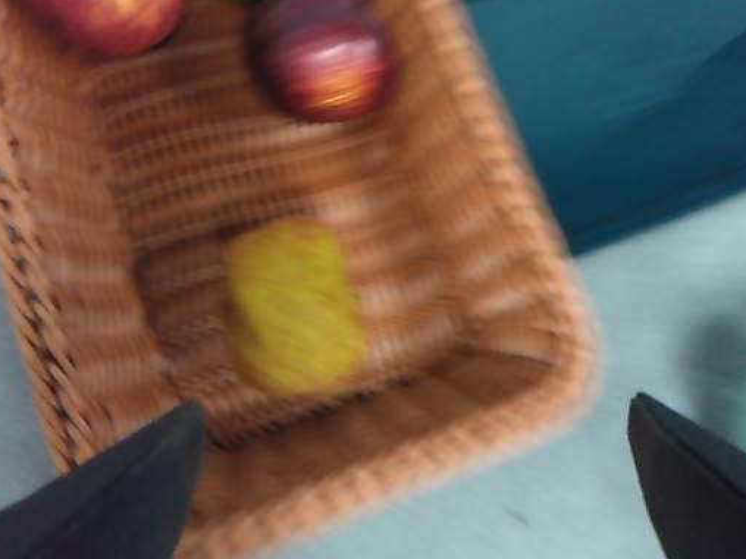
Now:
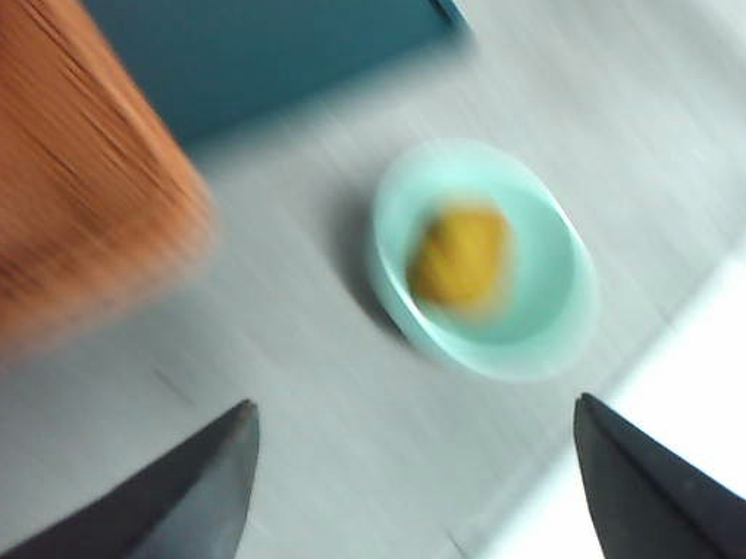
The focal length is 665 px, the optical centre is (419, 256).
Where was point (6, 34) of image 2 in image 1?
[435, 125]
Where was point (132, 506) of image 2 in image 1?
on the gripper
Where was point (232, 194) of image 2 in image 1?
[599, 305]
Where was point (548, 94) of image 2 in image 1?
out of view
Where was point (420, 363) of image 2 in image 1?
out of view
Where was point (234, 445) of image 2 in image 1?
on the gripper
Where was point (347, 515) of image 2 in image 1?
out of view
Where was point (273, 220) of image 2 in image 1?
[635, 342]
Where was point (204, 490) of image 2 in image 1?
on the gripper
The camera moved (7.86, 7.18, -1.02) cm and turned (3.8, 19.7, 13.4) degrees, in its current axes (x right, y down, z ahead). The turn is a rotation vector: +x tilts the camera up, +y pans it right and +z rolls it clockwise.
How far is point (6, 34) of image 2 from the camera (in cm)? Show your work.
Same point in image 1: (435, 125)
Lens distortion: small
Without the rotation = (435, 125) rotated by (-3.8, -19.7, -13.4) degrees = (174, 191)
Parallax in x = 174 - 6 = 168 px
Pixels from centre = 174 - 419 = -245 px
Depth = (focal length * move right - pixels from centre * move ahead) / parallax = (665 * 7.86 - (-245) * (-1.02)) / 168 = (5226.9 - 249.9) / 168 = 4977 / 168 = 29.6 cm
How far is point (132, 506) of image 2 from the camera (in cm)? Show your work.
Same point in image 1: it moves with the camera, so can't triangulate
Depth by eye ≈ 8.5 cm
